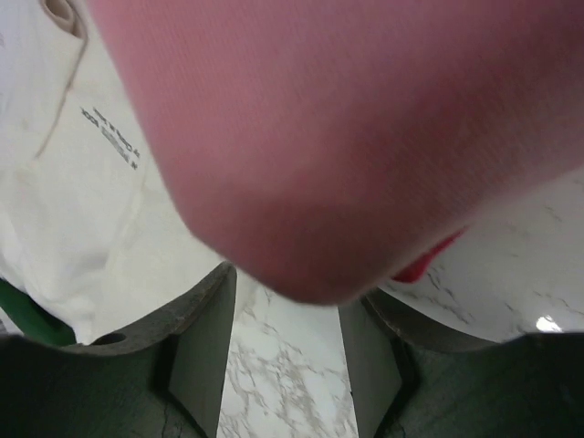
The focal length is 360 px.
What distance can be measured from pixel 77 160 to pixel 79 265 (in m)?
0.121

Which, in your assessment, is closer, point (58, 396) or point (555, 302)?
point (58, 396)

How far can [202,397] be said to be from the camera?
0.302ft

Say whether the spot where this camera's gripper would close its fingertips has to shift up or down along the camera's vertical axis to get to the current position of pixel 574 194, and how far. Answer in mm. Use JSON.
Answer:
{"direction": "up", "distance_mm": 27}

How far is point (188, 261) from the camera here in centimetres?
22.7

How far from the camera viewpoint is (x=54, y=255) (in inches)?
15.46

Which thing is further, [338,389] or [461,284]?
[338,389]

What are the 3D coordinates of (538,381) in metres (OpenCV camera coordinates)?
(0.024, 0.016, 0.035)

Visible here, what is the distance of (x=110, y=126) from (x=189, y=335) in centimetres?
20.9

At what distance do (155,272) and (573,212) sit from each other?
24.3 centimetres

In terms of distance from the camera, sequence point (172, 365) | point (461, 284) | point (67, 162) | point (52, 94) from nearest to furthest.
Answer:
point (172, 365)
point (461, 284)
point (52, 94)
point (67, 162)

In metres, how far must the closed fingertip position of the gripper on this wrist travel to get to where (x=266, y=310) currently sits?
0.052

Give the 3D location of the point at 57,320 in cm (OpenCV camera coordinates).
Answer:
(-29.0, 12.6, 43.9)

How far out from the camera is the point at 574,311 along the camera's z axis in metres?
0.103

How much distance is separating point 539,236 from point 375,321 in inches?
2.29

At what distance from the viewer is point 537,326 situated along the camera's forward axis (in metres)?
0.110

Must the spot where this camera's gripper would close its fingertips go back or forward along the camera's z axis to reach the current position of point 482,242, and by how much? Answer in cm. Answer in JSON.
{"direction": "back", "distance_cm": 3.5}

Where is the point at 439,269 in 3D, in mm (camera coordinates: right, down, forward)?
(53, 18, 125)

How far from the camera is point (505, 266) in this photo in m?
0.111

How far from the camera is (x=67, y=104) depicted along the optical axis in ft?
0.902

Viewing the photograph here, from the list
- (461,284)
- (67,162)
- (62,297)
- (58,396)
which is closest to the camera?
(58,396)

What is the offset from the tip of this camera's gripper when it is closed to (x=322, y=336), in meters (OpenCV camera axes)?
(0.017, 0.035, 0.022)

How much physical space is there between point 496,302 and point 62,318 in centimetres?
47.9

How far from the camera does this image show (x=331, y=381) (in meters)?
0.176

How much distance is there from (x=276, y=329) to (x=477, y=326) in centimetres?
10.3

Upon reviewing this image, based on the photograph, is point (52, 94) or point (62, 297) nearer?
point (52, 94)

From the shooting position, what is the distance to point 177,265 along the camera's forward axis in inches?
9.33
